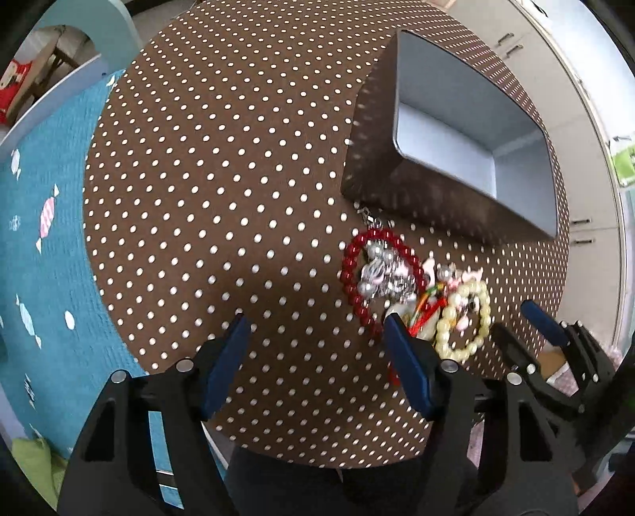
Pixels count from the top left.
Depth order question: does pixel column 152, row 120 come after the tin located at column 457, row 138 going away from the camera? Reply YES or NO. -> NO
